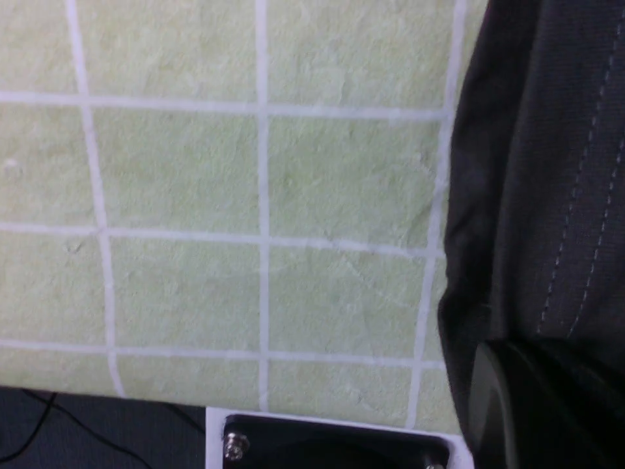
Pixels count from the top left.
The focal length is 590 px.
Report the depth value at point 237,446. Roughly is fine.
about 0.21m
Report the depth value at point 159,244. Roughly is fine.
about 0.17m
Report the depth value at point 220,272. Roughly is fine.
about 0.18m
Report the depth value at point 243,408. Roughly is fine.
about 0.20m
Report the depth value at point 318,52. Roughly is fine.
about 0.15m
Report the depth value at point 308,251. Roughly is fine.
about 0.17m
